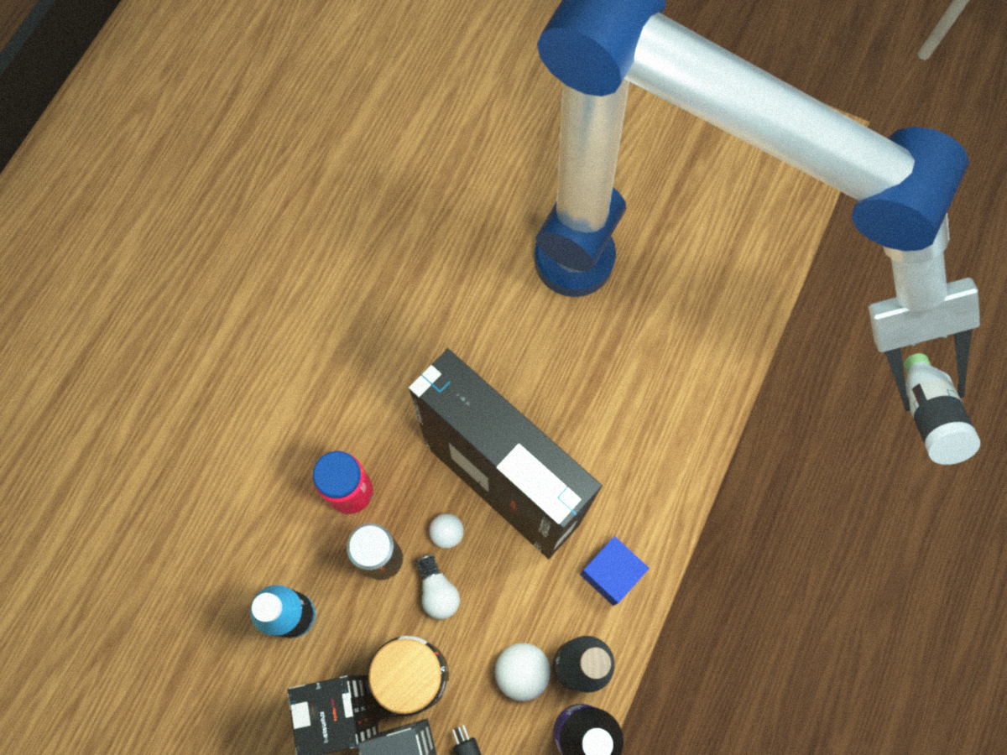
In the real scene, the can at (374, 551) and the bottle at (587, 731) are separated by 0.30 m, point to point.
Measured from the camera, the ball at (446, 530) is 1.20 m away.
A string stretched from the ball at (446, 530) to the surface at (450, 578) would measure 0.07 m.
